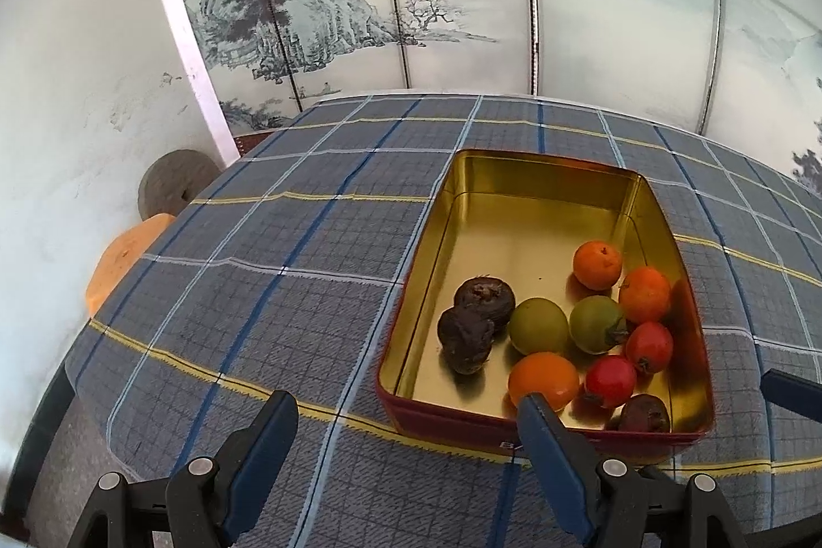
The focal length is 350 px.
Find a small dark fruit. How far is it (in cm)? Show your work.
Position in the image: (465, 334)
Opposite edges: (453, 370), (472, 311)
Apparent size = sqrt((472 - 453)**2 + (370 - 311)**2) = 62 px
Physical size ~ 3.5 cm
Distance = focal length * physical size / apparent size = 350 * 3.5 / 62 = 19.8 cm
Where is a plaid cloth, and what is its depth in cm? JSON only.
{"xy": [274, 283], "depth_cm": 27.8}
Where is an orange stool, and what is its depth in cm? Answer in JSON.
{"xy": [129, 245], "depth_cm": 68.7}
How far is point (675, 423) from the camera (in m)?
0.153
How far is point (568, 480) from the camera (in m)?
0.069
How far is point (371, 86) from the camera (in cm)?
109.6
